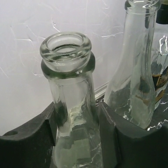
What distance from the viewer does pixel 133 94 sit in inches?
8.05

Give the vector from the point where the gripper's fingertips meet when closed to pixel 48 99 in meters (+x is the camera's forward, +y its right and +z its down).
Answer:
(0.269, -0.093, 0.023)

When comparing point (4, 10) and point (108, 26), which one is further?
point (108, 26)

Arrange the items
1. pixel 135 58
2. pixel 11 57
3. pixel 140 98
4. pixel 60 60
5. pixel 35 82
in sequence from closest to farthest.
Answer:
1. pixel 60 60
2. pixel 135 58
3. pixel 140 98
4. pixel 11 57
5. pixel 35 82

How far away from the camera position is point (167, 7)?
215 millimetres

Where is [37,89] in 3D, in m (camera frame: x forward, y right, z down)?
(0.376, -0.116, 0.013)

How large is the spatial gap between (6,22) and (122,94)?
0.750 ft

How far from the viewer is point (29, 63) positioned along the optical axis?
32.6cm

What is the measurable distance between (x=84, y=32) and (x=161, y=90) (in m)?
0.218

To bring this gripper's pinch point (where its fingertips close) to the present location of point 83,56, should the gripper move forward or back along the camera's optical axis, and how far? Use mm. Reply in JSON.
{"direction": "back", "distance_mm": 64}

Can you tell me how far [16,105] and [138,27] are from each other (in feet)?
1.073

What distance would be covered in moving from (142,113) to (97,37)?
243 mm

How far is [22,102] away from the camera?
37.2cm

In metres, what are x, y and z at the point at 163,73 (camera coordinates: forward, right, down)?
(0.272, 0.143, -0.018)

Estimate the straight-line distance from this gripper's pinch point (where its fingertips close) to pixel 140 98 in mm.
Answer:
100

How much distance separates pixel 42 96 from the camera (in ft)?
1.310

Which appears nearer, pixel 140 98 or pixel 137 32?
pixel 137 32

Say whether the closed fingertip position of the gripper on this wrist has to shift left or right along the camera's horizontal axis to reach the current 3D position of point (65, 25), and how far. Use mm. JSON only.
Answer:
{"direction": "left", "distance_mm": 36}

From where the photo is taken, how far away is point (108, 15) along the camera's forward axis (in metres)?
0.376

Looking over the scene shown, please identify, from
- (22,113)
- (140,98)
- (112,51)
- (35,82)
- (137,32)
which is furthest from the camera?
(112,51)

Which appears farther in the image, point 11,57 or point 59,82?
point 11,57

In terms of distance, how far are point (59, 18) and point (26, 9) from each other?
0.067 meters

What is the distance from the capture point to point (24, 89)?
354 millimetres

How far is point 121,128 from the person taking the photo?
0.081 m

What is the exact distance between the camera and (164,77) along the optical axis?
0.950ft

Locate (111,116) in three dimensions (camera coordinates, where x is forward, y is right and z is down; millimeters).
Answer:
(102, 18, 22)
